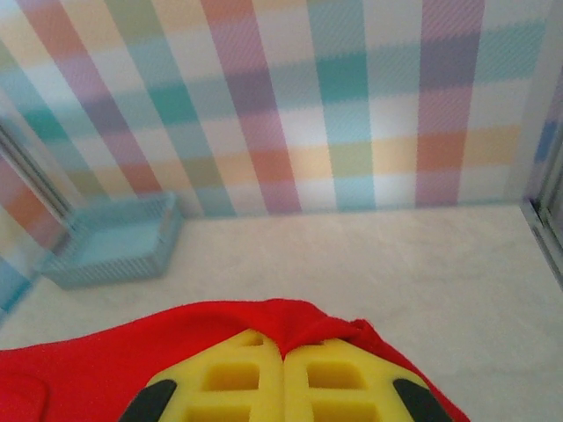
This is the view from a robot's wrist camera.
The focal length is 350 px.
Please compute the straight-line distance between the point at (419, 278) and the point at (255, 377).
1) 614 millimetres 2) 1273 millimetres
1
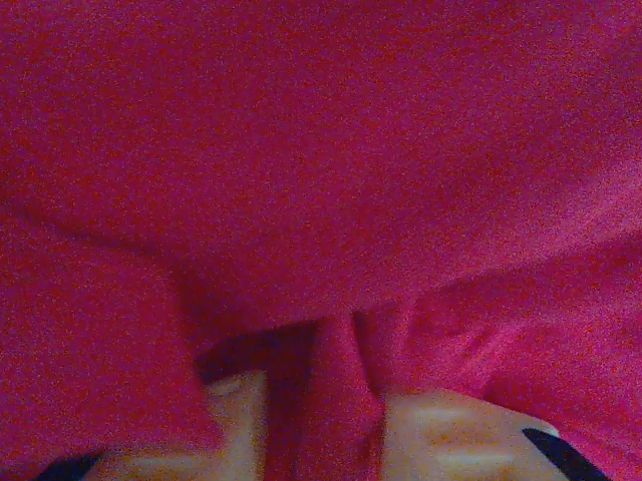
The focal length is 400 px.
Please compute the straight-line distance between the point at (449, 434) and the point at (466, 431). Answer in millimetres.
3 millimetres
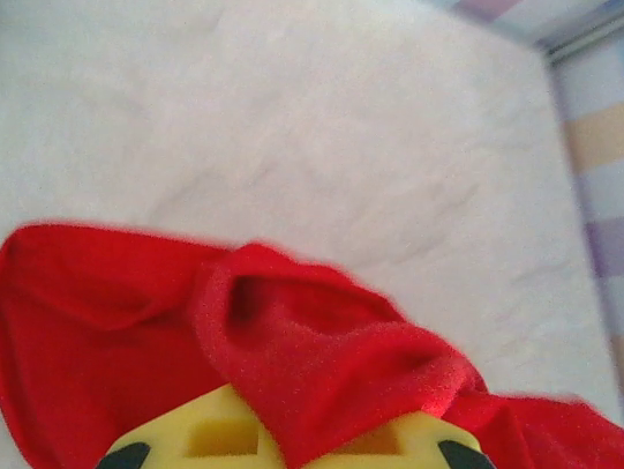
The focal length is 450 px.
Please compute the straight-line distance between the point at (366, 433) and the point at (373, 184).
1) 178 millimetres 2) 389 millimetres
2
